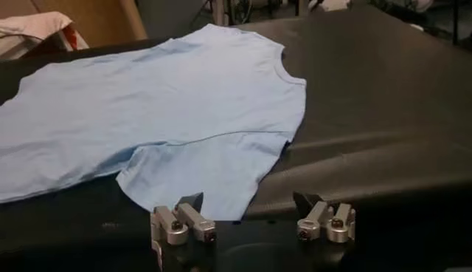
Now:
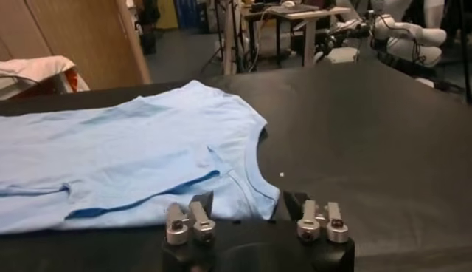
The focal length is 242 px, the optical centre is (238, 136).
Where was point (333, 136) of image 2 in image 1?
[336, 72]
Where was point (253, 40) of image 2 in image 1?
out of view
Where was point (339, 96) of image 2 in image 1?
[339, 40]
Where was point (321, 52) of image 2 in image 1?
[315, 0]
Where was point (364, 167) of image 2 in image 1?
[360, 91]
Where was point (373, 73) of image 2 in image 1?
[368, 19]
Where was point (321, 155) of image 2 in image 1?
[328, 85]
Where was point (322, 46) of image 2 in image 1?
out of view
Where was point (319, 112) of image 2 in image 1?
[324, 54]
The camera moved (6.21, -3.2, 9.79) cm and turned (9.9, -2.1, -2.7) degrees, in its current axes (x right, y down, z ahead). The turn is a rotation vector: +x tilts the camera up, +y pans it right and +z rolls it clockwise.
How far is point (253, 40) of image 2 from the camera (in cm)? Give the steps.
Same point in image 1: out of view, so can't triangulate
Depth by eye ≈ 223.1 cm
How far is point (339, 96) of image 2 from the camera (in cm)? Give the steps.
Same point in image 1: (339, 40)
Lens distortion: small
Corrected for the turn = (339, 40) rotated by (-9.9, 2.1, 2.7) degrees = (348, 89)
Parallax in x = 348 - 339 = 9 px, too small to triangulate
Depth by eye ≈ 46.3 cm
